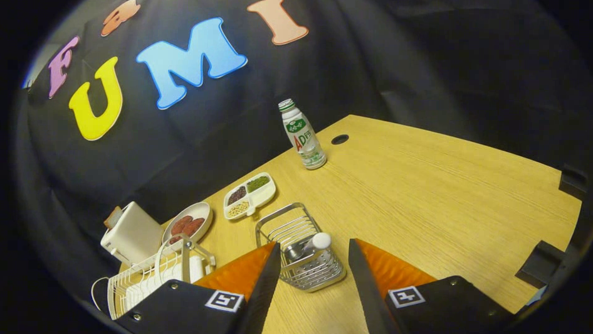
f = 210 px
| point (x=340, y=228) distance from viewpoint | 31cm |
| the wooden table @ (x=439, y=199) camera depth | 25cm |
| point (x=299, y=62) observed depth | 70cm |
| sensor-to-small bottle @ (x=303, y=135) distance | 48cm |
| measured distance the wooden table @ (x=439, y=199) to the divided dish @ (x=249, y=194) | 44cm |
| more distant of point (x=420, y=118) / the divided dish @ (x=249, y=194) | Point (x=420, y=118) |
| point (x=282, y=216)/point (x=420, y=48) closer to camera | Point (x=282, y=216) |
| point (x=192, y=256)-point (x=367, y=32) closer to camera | Point (x=192, y=256) |
